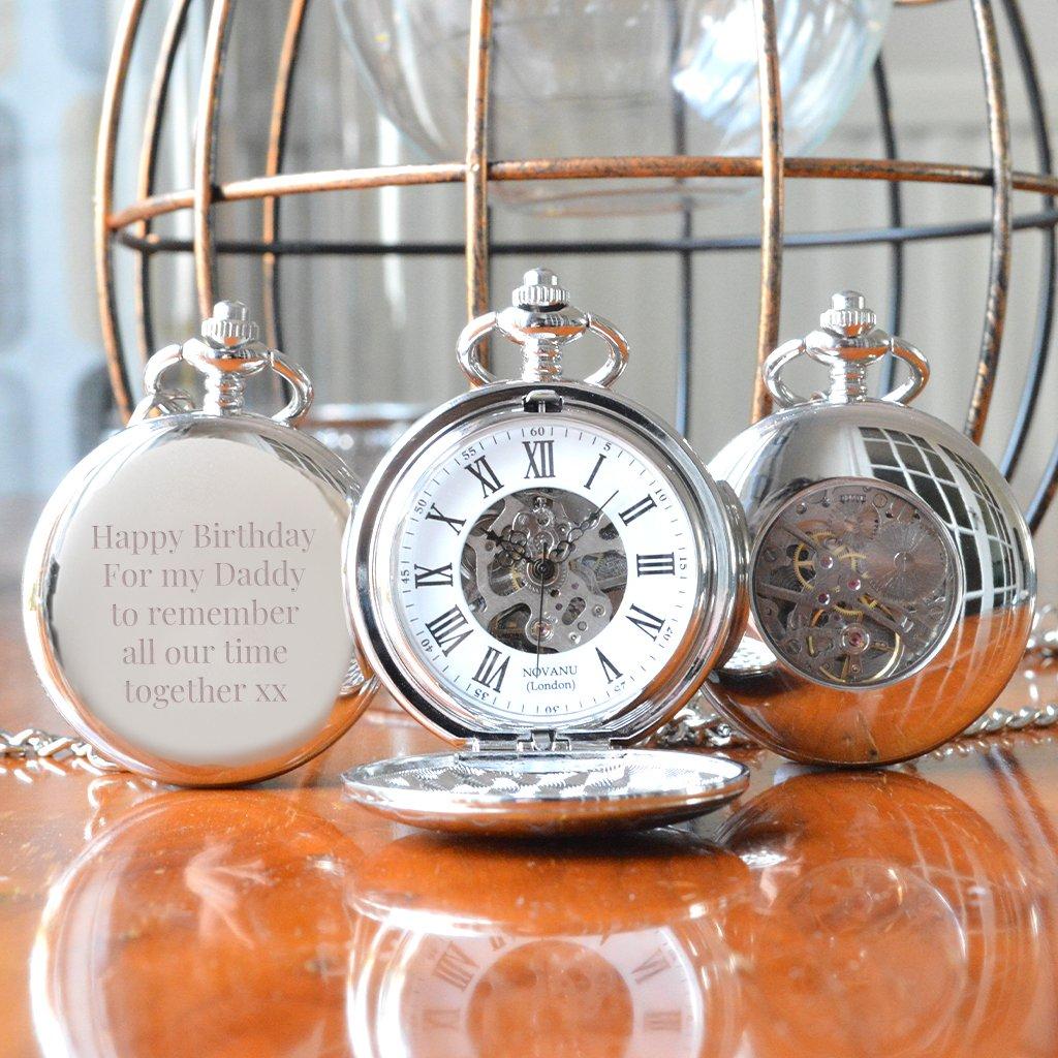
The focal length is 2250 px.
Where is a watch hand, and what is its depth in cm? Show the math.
Position in the image: (540, 611)
Edges: (537, 671), (542, 558)
Apparent size = sqrt((542 - 537)**2 + (671 - 558)**2) = 113 px
Actual size ~ 1.4 cm
Distance = focal length * actual size / apparent size = 2250 * 1.4 / 113 = 27.9 cm
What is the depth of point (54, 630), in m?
0.29
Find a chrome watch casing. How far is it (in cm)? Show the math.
Position in the image: (558, 738)
Edges: (532, 831), (545, 276)
Apparent size = sqrt((545 - 532)**2 + (831 - 276)**2) = 555 px
Actual size ~ 6.9 cm
Distance = focal length * actual size / apparent size = 2250 * 6.9 / 555 = 28.0 cm
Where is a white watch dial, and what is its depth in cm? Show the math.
Position in the image: (542, 569)
Edges: (412, 471), (670, 658)
Apparent size = sqrt((670 - 412)**2 + (658 - 471)**2) = 319 px
Actual size ~ 4.0 cm
Distance = focal length * actual size / apparent size = 2250 * 4.0 / 319 = 28.2 cm
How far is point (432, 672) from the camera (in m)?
0.28
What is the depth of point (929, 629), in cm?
29.5
